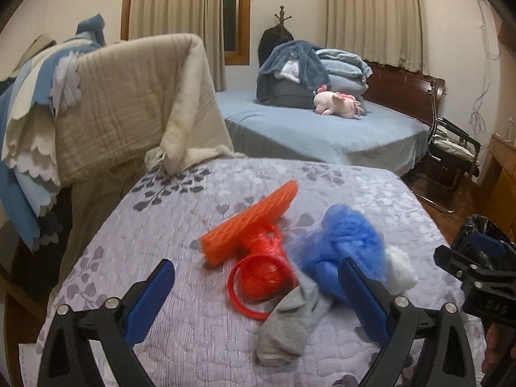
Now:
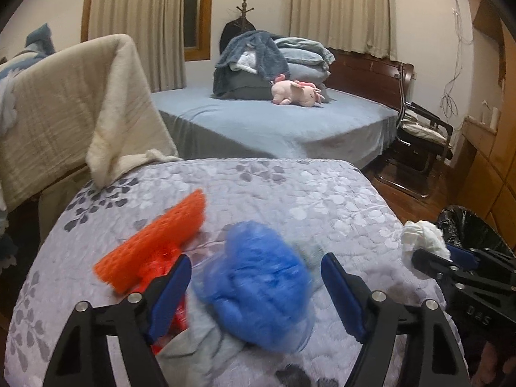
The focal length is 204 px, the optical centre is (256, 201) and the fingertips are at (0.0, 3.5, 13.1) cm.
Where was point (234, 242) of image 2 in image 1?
[331, 218]
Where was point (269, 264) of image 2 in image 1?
[360, 234]
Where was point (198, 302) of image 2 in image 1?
[300, 267]
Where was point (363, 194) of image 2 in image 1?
[405, 198]
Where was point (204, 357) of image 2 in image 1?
[306, 313]
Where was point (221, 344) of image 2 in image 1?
[317, 302]
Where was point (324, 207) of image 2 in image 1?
[376, 206]
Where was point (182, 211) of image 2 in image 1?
[283, 195]
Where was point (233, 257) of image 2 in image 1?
[329, 230]
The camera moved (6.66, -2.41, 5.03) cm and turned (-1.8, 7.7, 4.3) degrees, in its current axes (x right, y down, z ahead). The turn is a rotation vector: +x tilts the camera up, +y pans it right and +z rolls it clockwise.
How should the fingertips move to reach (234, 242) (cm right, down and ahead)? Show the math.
Match in image 1: (331, 218)
Lens distortion: too large to triangulate
Depth by eye ≈ 14.3 cm
Right of the camera = (x - centre x) * depth / focal length = (234 - 256) * 14.3 / 204 = -1.5 cm
Down from the camera = (y - centre y) * depth / focal length = (242 - 201) * 14.3 / 204 = 2.9 cm
Offset = (right, down, depth) - fingertips = (-1.5, 2.9, 14.3) - (0.0, 3.5, 13.1) = (-1.5, -0.6, 1.2) cm
Is that point where the fingertips would close? maybe
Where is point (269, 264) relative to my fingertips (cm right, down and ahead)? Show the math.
Match in image 1: (360, 234)
Lens distortion: too large to triangulate
Depth by eye ≈ 13.1 cm
Right of the camera ≈ 0.9 cm
Down from the camera ≈ 4.2 cm
Offset = (right, down, depth) - fingertips = (0.9, 4.2, 13.1) - (0.0, 3.5, 13.1) = (0.9, 0.7, 0.0) cm
Is that point where the fingertips would close? yes
